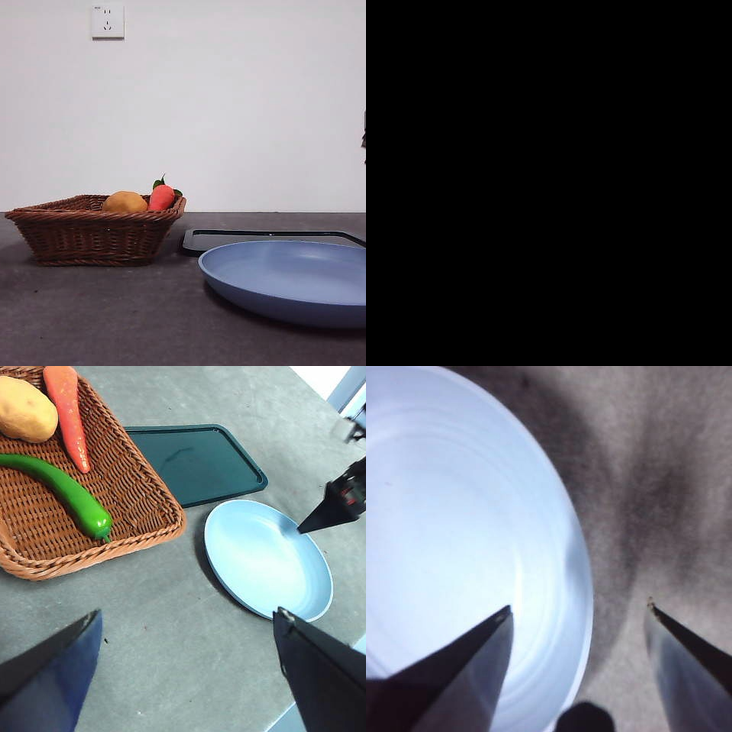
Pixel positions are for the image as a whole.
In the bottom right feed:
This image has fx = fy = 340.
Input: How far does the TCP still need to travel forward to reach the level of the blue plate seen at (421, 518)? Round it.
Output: 7 cm
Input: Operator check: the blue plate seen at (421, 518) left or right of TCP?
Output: Left
